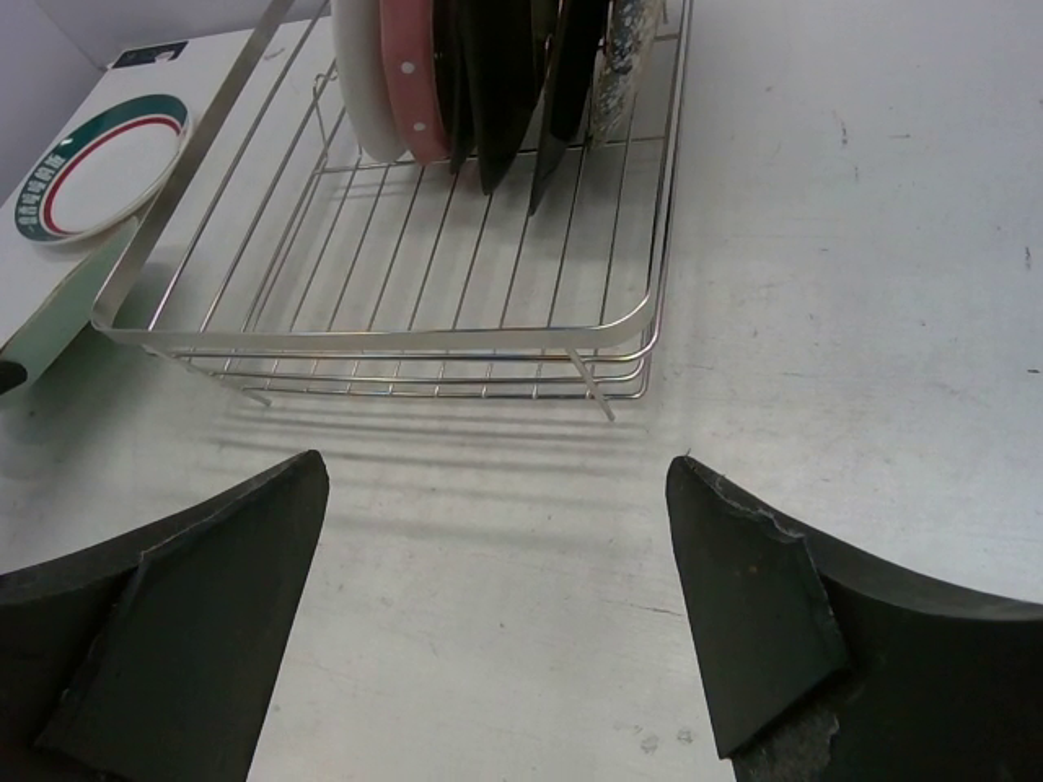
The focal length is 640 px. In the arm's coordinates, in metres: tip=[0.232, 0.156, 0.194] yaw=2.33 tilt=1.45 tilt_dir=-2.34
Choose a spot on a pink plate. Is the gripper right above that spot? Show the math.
Pink plate: at (408, 39)
Where the gripper would land: (625, 633)
Offset right in the image ~ -0.073 m
Offset up in the image ~ 0.285 m
Image right, in the arm's axes = (cos(yaw), sin(yaw)) = (cos(2.33), sin(2.33)) = (-0.688, 0.725)
Image up, in the arm's axes = (-sin(yaw), cos(yaw)) = (-0.725, -0.688)
Move = offset right * image right + offset up * image up = -0.073 * (-0.688, 0.725) + 0.285 * (-0.725, -0.688) = (-0.156, -0.249) m
Target = tip + move = (0.232, 0.156) + (-0.156, -0.249) = (0.076, -0.093) m
Distance to move = sqrt((-0.156)**2 + (-0.249)**2) = 0.294 m
Lined up (within 0.02 m)? 0.294 >= 0.02, so no
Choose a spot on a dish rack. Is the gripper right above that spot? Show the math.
Dish rack: at (320, 269)
Where the gripper would land: (625, 633)
Offset right in the image ~ -0.209 m
Offset up in the image ~ 0.273 m
Image right, in the arm's axes = (cos(yaw), sin(yaw)) = (cos(2.33), sin(2.33)) = (-0.688, 0.725)
Image up, in the arm's axes = (-sin(yaw), cos(yaw)) = (-0.725, -0.688)
Move = offset right * image right + offset up * image up = -0.209 * (-0.688, 0.725) + 0.273 * (-0.725, -0.688) = (-0.054, -0.339) m
Target = tip + move = (0.232, 0.156) + (-0.054, -0.339) = (0.178, -0.183) m
Distance to move = sqrt((-0.054)**2 + (-0.339)**2) = 0.343 m
Lined up (within 0.02 m)? 0.343 >= 0.02, so no
